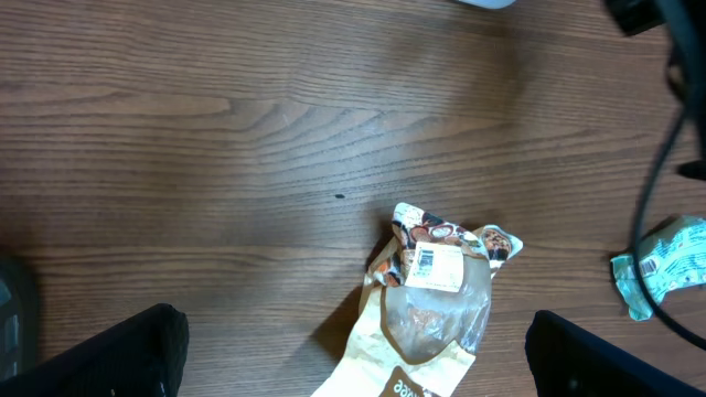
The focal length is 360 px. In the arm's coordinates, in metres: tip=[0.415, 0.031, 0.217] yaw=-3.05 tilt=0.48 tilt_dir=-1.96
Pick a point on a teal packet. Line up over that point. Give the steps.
Teal packet: pixel (673, 248)
Spot straight below the gripper: (293, 229)
Offset right in the picture ≈ 0.397 m
Offset up in the picture ≈ -0.026 m
Picture right, in the arm's axes = (cos(yaw), sin(yaw)) = (cos(-3.05), sin(-3.05)) = (-0.996, -0.091)
Picture up, in the arm's axes = (-sin(yaw), cos(yaw)) = (0.091, -0.996)
Move = offset right × picture right + offset up × picture up = 0.397 × (-0.996, -0.091) + (-0.026) × (0.091, -0.996) = (-0.398, -0.010) m
New position = tip + move = (0.415, 0.031) + (-0.398, -0.010) = (0.017, 0.021) m
Distance to move = √((-0.398)² + (-0.010)²) = 0.398 m
Lined up already (within 0.02 m)? 0.398 ≥ 0.02, so no
